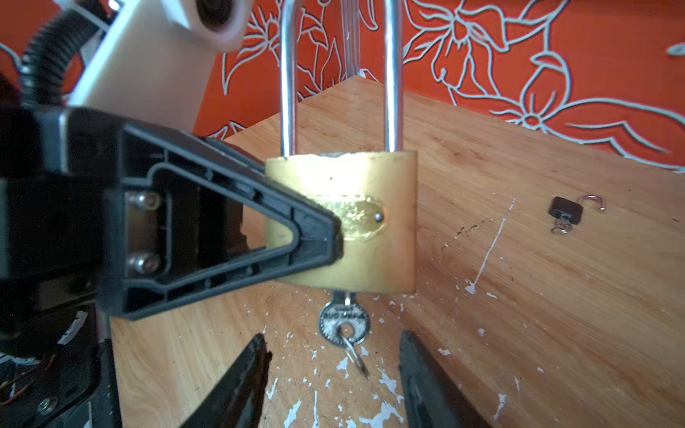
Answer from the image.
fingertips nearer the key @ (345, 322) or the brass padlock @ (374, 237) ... The key.
